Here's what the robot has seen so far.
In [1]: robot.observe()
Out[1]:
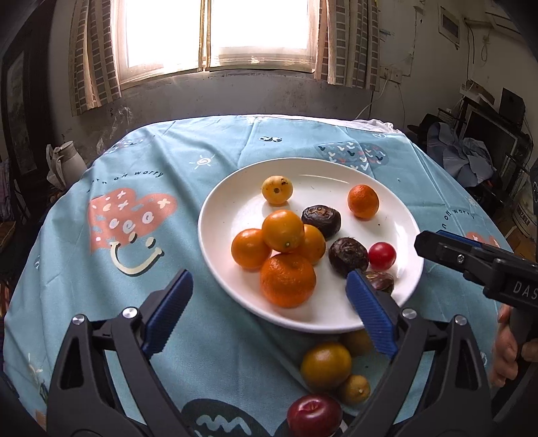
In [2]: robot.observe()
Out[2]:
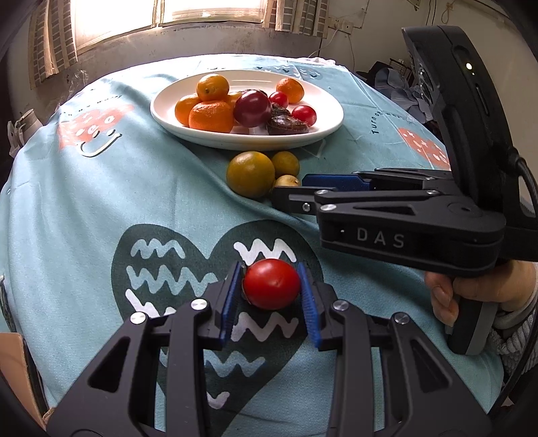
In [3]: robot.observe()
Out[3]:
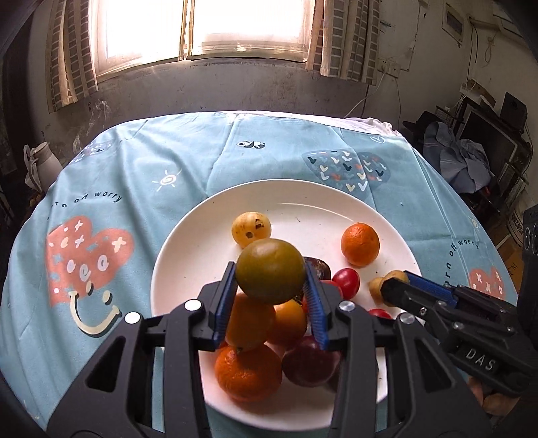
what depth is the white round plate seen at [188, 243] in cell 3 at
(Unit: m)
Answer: About 0.190 meters.
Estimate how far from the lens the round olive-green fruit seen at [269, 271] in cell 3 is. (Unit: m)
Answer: About 0.097 meters.
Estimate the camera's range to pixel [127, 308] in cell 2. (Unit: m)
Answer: About 0.100 meters.
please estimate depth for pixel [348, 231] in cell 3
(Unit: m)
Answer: About 0.199 meters.
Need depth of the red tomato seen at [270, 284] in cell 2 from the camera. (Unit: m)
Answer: About 0.103 meters.
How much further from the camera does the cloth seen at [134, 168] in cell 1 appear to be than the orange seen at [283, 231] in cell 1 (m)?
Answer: About 0.178 meters.
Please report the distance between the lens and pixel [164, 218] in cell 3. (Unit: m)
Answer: About 0.224 meters.
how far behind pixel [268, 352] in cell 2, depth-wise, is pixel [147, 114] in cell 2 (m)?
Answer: About 0.129 meters.
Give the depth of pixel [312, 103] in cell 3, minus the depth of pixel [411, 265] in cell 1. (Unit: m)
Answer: 0.752 meters.
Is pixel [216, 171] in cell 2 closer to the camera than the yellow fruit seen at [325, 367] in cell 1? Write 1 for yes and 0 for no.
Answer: 0
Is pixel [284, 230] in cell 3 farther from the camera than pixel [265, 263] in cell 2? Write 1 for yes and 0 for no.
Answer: 1
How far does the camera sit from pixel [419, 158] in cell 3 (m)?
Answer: About 0.393 meters.
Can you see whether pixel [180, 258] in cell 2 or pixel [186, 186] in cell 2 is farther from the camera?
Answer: Pixel [186, 186] in cell 2.
